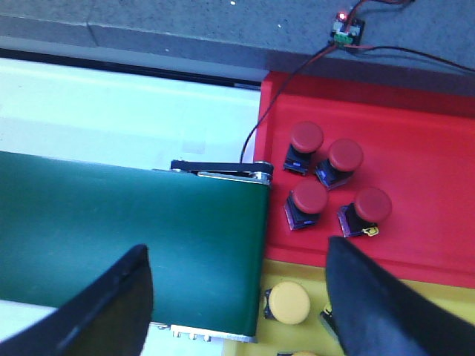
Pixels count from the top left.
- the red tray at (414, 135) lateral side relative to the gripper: right
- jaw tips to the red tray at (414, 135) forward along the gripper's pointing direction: 37.8cm
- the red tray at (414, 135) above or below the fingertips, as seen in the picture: above
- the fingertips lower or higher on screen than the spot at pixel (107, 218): lower
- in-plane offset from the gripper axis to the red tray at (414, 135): right: 23.3cm, down: 5.8cm
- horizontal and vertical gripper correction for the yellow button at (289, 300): right: 4.6cm, down: 15.9cm
